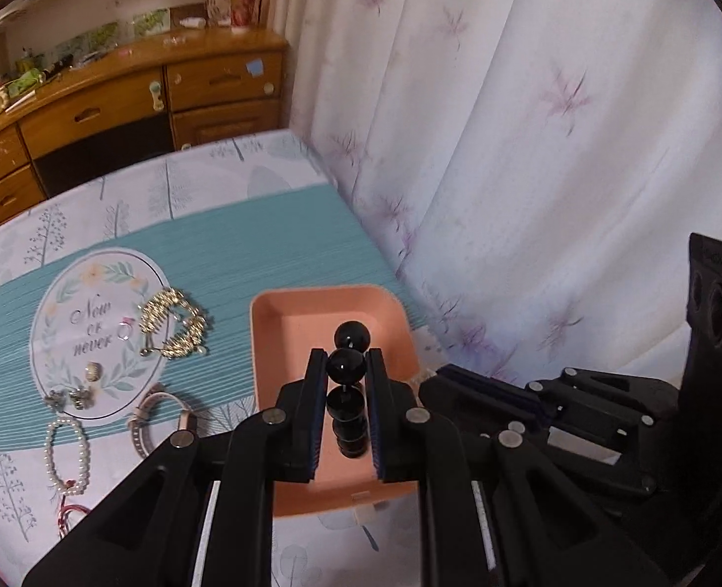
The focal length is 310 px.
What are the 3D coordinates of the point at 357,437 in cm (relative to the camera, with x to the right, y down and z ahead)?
(-0.1, 6.4, 12.6)

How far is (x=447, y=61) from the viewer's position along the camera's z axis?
0.308 m

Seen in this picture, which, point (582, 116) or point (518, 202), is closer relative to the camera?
point (582, 116)

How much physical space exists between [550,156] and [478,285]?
206 millimetres

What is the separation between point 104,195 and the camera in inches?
11.88

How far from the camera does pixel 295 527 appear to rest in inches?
7.36

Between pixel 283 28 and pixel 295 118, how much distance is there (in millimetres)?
336

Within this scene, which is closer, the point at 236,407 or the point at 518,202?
the point at 236,407

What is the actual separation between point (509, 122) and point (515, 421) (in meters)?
0.281

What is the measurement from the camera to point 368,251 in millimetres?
349

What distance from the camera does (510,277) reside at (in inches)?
14.01

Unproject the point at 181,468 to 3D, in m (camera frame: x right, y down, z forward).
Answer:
(-0.041, 0.042, 0.053)

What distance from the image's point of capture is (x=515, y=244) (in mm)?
321

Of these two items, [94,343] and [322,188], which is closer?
[94,343]

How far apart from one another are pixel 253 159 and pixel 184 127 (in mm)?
522

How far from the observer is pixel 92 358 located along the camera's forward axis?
20.5cm

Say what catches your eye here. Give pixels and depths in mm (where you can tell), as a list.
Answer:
- pink band (157, 419)
- ring (124, 329)
- pearl bracelet (66, 458)
- curtain (529, 161): 252 mm
- peach tray (281, 320): 275 mm
- wooden dresser (157, 101): 559 mm

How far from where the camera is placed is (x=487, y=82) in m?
0.244
